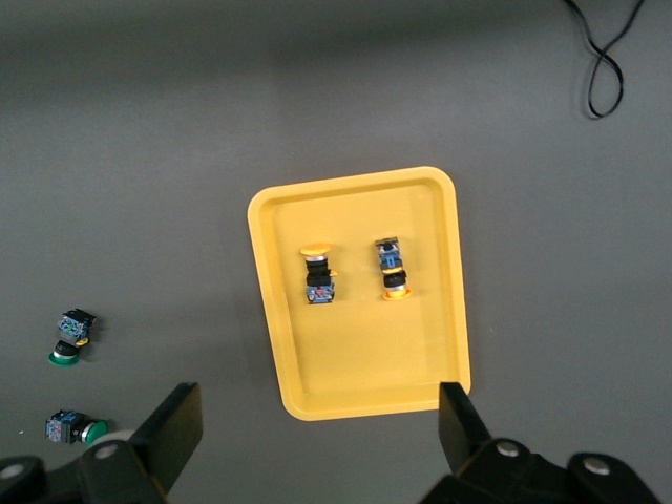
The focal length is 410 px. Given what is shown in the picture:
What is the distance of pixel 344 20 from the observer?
1.641ft

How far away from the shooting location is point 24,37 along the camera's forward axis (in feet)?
1.74

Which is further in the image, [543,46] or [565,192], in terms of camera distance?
[565,192]

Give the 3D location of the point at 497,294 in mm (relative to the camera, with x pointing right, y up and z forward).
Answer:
(218, -56, 557)

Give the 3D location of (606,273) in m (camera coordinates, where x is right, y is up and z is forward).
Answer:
(0.360, -0.027, 0.542)

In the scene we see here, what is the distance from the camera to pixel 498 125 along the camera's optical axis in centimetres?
51.3

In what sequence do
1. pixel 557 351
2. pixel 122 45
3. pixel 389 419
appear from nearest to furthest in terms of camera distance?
pixel 122 45 → pixel 557 351 → pixel 389 419

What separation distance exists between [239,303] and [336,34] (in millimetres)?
383

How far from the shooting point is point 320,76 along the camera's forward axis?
0.52 meters

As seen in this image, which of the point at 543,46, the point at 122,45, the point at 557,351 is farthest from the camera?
the point at 557,351

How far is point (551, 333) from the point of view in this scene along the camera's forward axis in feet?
1.85

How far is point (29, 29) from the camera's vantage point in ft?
1.73

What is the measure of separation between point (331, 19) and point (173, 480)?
523mm

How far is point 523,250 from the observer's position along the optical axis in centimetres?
54.3

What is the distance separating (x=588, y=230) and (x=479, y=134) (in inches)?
7.62

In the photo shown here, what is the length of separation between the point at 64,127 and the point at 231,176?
24.0cm

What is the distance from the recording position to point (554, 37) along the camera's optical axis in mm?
488

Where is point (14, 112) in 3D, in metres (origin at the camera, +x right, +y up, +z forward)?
(-0.445, 0.193, 0.551)

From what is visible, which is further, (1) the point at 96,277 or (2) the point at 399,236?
(1) the point at 96,277

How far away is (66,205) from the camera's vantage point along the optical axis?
57.4 centimetres

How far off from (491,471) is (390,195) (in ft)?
1.52

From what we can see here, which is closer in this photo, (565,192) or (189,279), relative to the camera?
(565,192)

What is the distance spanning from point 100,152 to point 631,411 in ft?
2.74
